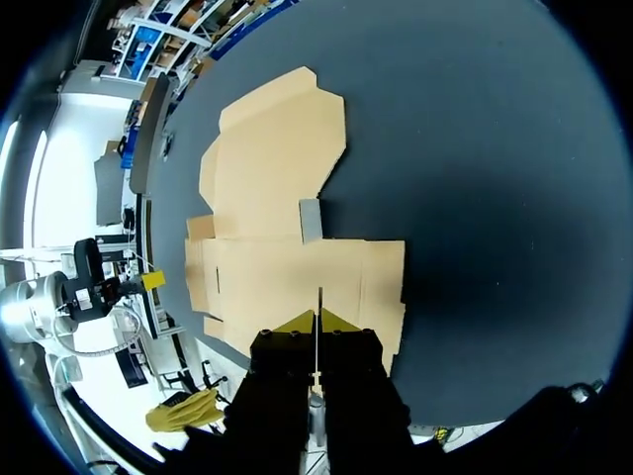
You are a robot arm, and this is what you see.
Input: Compute the depth of the spot at pixel (147, 321) in camera coordinates. (Unit: metres) Tell me briefly.
Output: Looks like 0.920 metres.
Input: Distance of the spot at pixel (279, 206) from the lens in metres? Tell me briefly.
Output: 0.225 metres or so.
Input: Is the separation between the spot at pixel (338, 194) and the camera under 0.33 metres? (Y/N)
Output: Y
Input: closer to camera: the spot at pixel (465, 155) or the spot at pixel (182, 108)? Tell me briefly.
Output: I'd say the spot at pixel (465, 155).
Input: camera to the spot at pixel (384, 136) distance pls
(Unit: metres) Tell me briefly.
Output: Somewhere near 0.162 metres.
Input: Would you say the spot at pixel (333, 122) lies more than 0.37 metres from where the camera is? (Y/N)
Output: N
Input: Not the pixel distance, the real one: how far is the spot at pixel (279, 206) from the spot at pixel (465, 155) in metres? Tell me briefly.
Output: Roughly 0.190 metres in a straight line.
